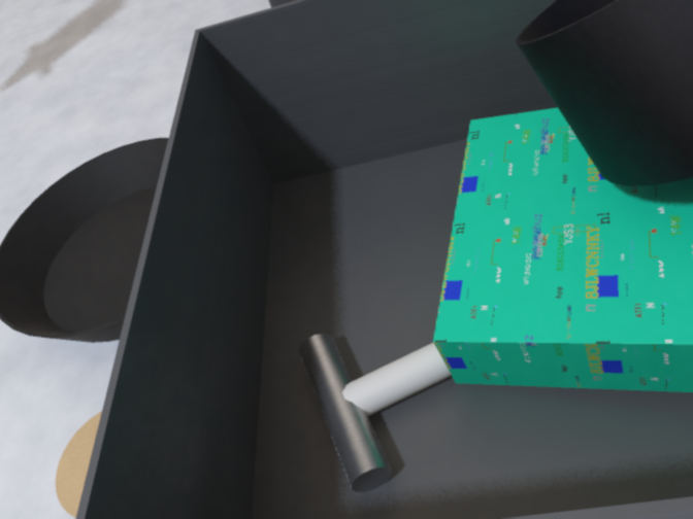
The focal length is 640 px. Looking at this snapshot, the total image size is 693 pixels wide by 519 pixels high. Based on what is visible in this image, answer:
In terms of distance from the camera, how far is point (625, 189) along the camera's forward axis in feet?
1.337

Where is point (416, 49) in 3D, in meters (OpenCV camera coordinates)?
(0.056, -0.168, 0.518)

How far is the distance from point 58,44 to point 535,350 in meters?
0.906

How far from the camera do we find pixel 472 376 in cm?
42.0

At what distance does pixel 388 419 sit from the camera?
16.98 inches

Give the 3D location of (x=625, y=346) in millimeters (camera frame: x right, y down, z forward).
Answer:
(151, 47, 350)

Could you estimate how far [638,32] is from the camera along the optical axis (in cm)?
29.1

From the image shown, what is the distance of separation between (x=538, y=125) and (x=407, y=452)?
0.250 metres

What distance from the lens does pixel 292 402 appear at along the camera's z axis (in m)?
0.460

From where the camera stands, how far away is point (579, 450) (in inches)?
15.17

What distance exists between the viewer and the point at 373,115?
565 mm

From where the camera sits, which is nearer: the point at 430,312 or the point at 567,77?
the point at 567,77

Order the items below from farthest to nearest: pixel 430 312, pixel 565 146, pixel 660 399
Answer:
pixel 430 312, pixel 565 146, pixel 660 399

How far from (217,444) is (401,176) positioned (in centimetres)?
29.7

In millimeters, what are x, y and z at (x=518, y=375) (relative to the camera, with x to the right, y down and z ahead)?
(107, 73, 404)

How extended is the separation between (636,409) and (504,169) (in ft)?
0.589

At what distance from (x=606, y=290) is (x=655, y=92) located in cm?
11.7

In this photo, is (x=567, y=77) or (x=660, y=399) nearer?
(x=567, y=77)

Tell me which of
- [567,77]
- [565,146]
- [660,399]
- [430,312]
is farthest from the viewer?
[430,312]

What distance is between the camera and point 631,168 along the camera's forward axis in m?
0.343

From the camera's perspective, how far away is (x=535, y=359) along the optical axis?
0.384 m

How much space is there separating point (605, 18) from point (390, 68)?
9.98 inches
